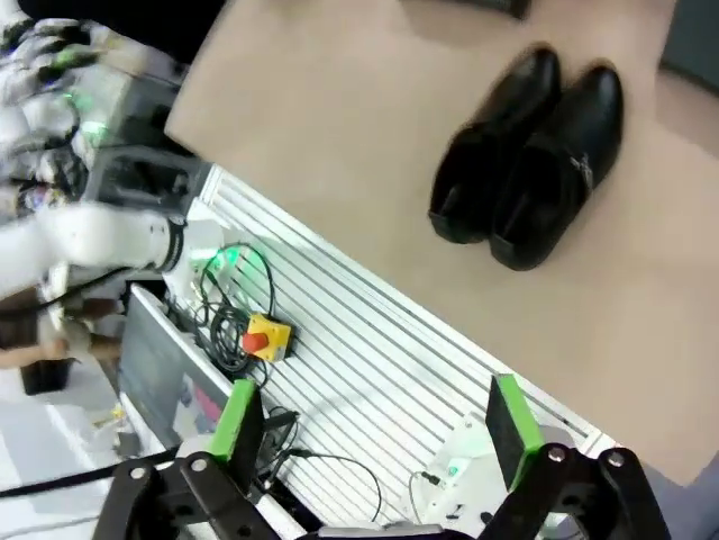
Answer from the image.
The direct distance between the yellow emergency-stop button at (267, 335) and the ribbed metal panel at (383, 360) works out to 0.23m.
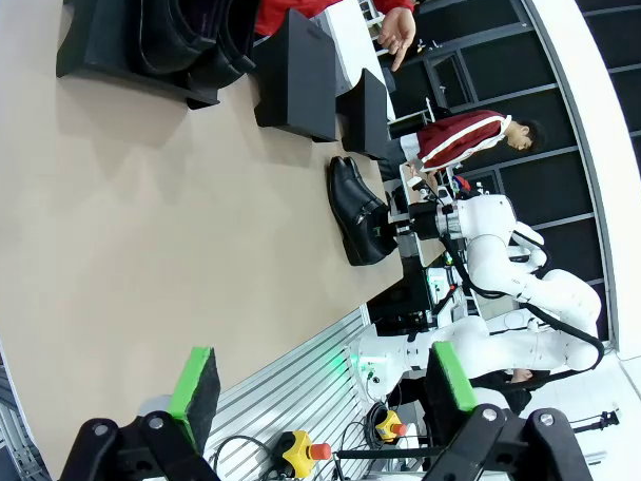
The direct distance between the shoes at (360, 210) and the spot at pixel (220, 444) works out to 0.58m.
